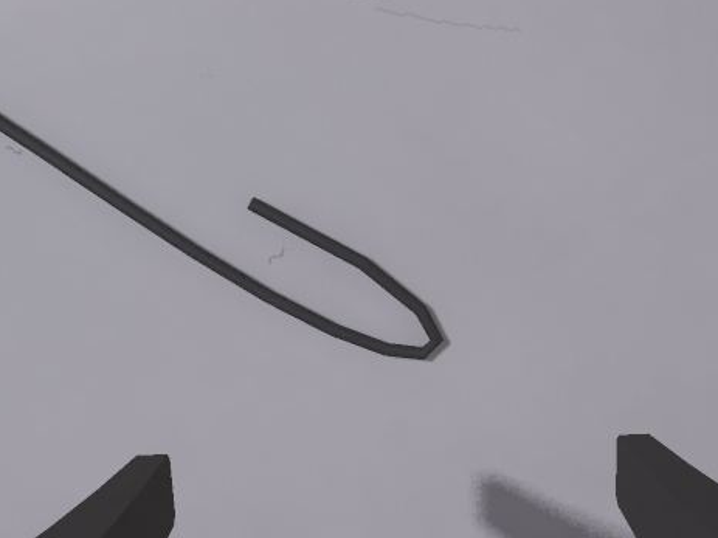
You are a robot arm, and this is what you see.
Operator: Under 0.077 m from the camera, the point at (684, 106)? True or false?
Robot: False
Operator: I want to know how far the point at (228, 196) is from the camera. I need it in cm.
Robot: 19.6 cm
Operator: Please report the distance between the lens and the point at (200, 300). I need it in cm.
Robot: 20.2 cm
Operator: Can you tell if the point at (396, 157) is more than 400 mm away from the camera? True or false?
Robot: False
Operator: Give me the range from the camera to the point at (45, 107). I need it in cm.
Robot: 19.6 cm
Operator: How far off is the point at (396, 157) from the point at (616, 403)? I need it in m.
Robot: 0.081 m
